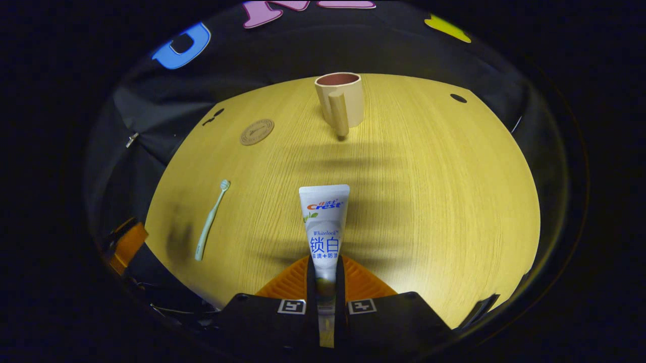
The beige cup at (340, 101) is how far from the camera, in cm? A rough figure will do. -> 19 centimetres.
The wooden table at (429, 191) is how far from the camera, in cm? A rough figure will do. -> 19 centimetres.
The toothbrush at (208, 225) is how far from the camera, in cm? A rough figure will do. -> 23 centimetres.
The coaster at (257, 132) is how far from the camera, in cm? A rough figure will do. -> 33 centimetres.
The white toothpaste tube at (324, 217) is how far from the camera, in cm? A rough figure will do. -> 14 centimetres.
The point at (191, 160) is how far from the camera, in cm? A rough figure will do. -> 36 centimetres.
